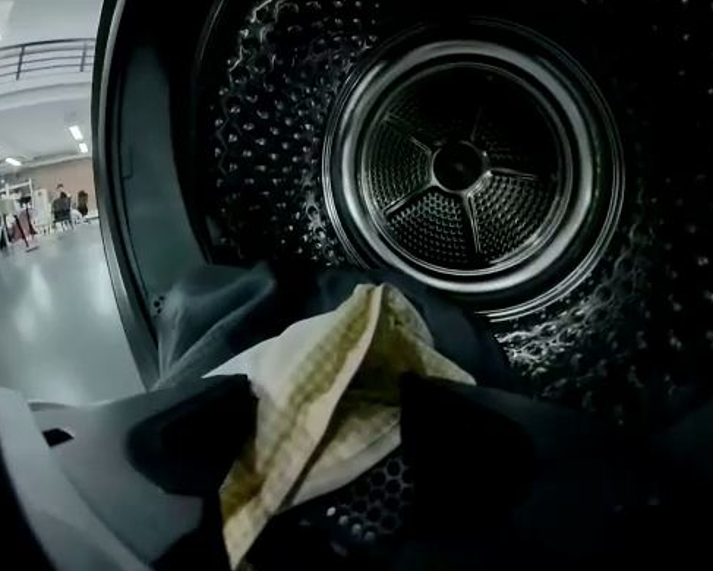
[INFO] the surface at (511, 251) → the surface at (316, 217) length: 41 centimetres.
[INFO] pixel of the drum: (461, 167)
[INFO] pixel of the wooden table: No wooden table in view.
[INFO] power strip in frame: No.
